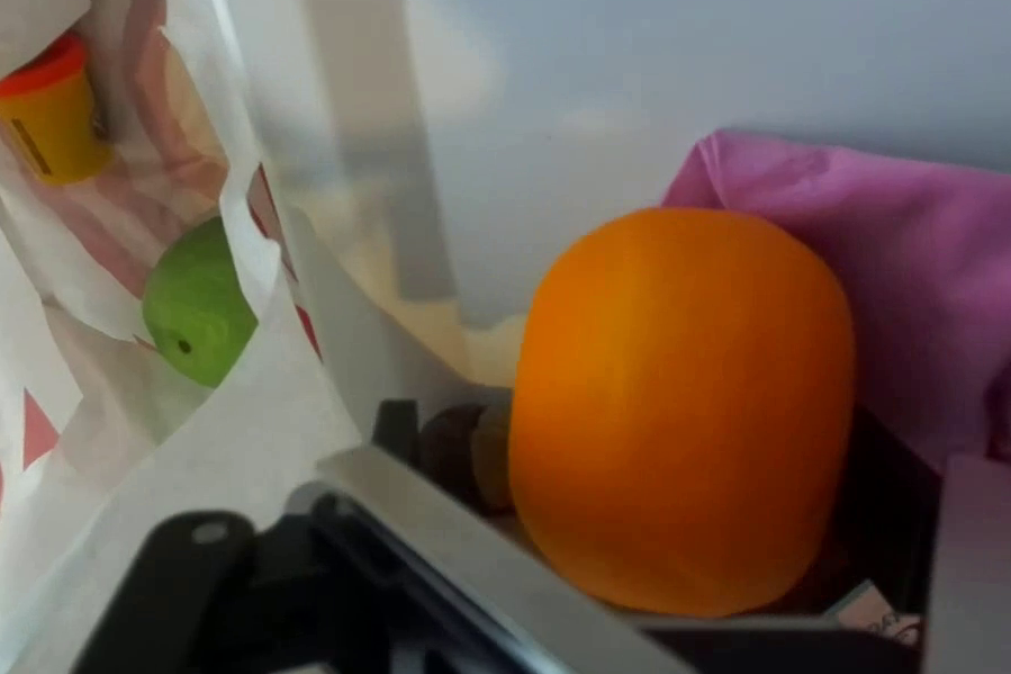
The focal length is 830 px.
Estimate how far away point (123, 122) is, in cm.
38.5
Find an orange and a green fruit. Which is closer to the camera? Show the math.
Orange: pixel (688, 346), depth ≈ 12.7 cm
Green fruit: pixel (198, 317), depth ≈ 34.1 cm
Comparison: 12.7 < 34.1
Closer: orange
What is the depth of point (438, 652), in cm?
9.4
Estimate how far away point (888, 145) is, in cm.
16.3
